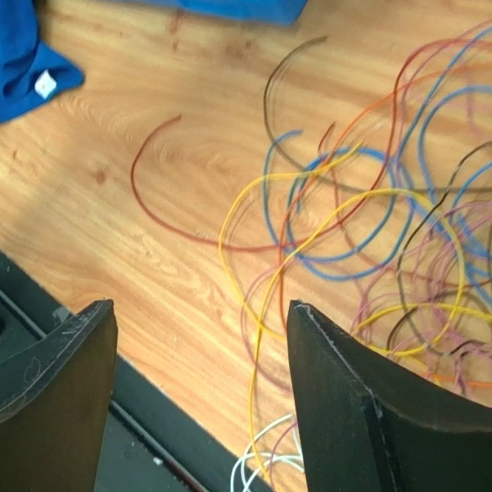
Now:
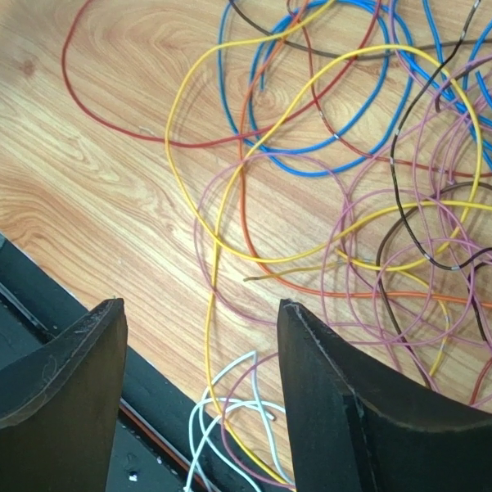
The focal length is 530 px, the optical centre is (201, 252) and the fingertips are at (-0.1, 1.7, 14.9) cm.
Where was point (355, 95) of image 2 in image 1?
[370, 221]
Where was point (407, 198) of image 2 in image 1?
[410, 300]
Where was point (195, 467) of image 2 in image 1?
out of view
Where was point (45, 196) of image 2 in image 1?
[111, 281]
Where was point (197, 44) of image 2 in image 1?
[246, 171]
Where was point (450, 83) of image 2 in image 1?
[441, 219]
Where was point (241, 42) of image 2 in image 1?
[283, 174]
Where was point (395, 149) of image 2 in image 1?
[401, 263]
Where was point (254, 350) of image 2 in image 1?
[289, 414]
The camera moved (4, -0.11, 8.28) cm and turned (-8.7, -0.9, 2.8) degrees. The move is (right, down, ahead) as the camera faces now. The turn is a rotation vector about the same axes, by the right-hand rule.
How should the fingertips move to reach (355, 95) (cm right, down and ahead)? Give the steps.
In image 1: (370, 221)
Lens distortion: small
Without the rotation = (370, 221) rotated by (8.7, 0.9, -2.8) degrees = (379, 130)
Disparity in y = 130 - 95 = 35 px
Pixels from centre = 130 - 252 = -122 px
Depth = (focal length * move down - pixels from centre * move ahead) / disparity = (530 * (-0.11) - (-122) * 8.28) / 35 = (-58.3 - (-1010.16)) / 35 = 951.86 / 35 = 27.2 cm
Right of the camera = (x - centre x) * depth / focal length = (355 - 201) * 27.2 / 530 = 7.9 cm
Down from the camera = (y - centre y) * depth / focal length = (95 - 252) * 27.2 / 530 = -8.1 cm
Offset = (right, down, depth) - fingertips = (7.9, -8.1, 27.2) - (-0.1, 1.7, 14.9) = (8.0, -9.8, 12.3) cm
If I closed now, would that point be between the fingertips? no
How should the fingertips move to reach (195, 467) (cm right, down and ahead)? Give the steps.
In image 1: out of view, so can't triangulate
Depth: about 28.8 cm
Right of the camera = (x - centre x) * depth / focal length = (195 - 201) * 28.8 / 530 = -0.3 cm
Down from the camera = (y - centre y) * depth / focal length = (467 - 252) * 28.8 / 530 = 11.7 cm
Offset = (right, down, depth) - fingertips = (-0.3, 11.7, 28.8) - (-0.1, 1.7, 14.9) = (-0.2, 10.0, 13.9) cm
If I closed now, would that point be between the fingertips? no
